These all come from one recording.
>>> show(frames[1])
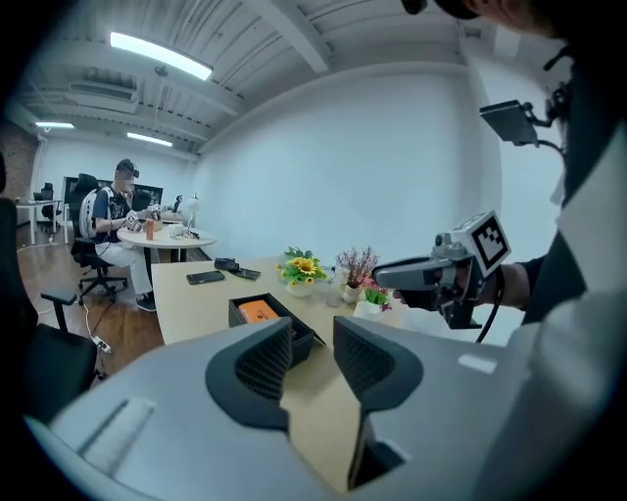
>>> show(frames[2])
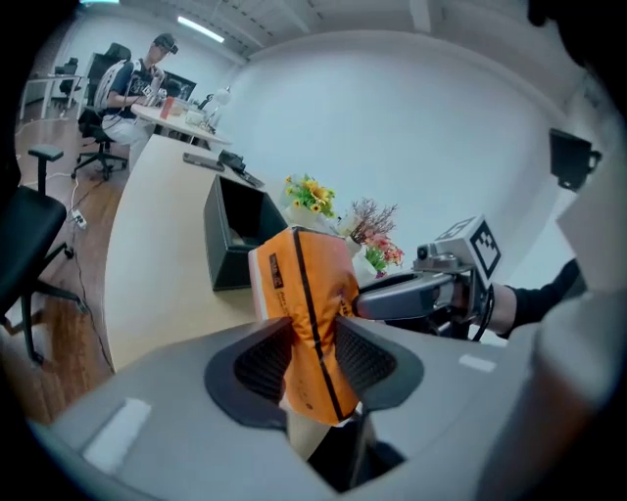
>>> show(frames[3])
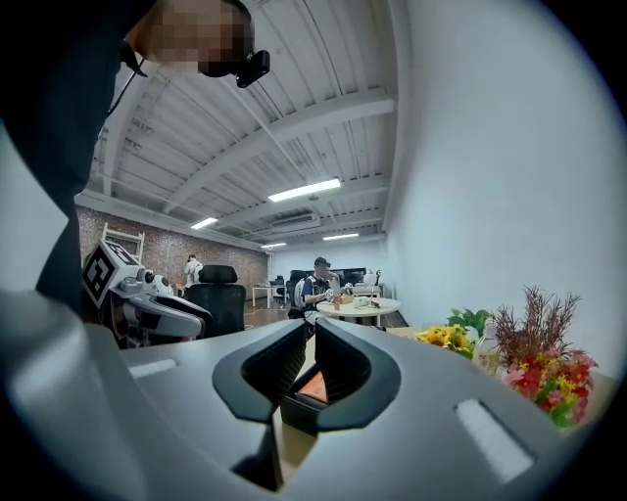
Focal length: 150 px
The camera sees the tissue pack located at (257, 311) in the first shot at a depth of 0.35m.
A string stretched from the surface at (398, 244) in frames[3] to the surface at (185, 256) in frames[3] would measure 5.75m.
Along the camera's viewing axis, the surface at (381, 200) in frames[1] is 0.94m out.
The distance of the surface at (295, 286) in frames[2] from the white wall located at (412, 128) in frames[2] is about 1.23m.
